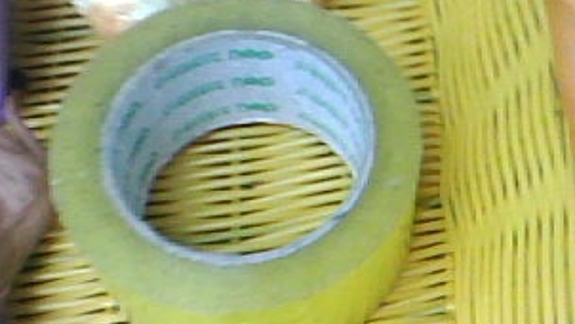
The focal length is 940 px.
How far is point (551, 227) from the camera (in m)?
0.277
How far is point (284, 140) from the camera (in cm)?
34.7
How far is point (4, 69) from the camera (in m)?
0.340
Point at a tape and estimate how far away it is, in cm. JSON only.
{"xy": [200, 67], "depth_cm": 30.9}
